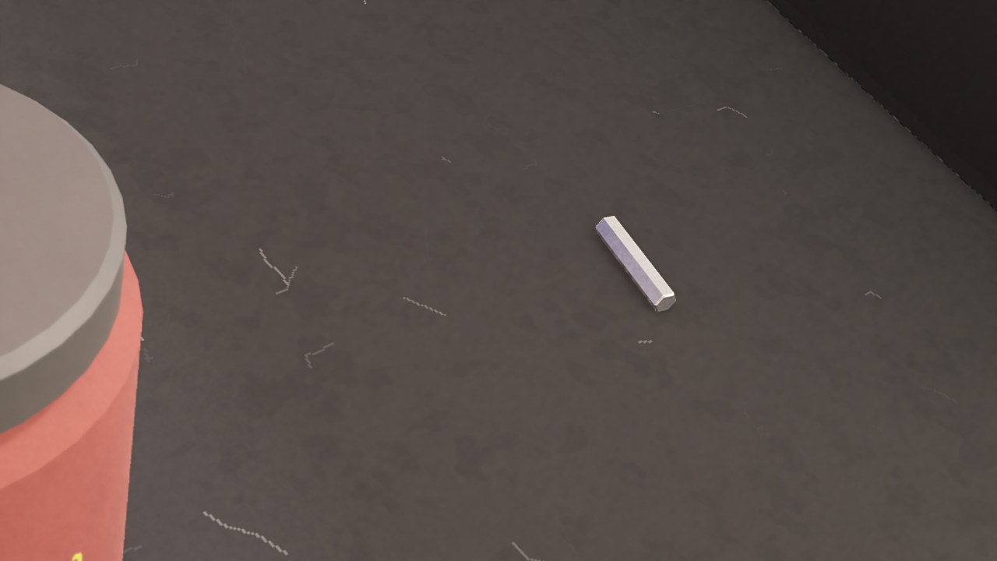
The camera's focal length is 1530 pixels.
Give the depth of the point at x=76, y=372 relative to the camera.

About 22.1 centimetres.

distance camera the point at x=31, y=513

About 22.3 centimetres.

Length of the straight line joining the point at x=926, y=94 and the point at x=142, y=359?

About 26.1 centimetres.

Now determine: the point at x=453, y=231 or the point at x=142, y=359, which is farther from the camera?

The point at x=453, y=231.

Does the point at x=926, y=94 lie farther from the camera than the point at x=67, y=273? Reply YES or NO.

YES.

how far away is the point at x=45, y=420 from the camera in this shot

About 22.0 centimetres.

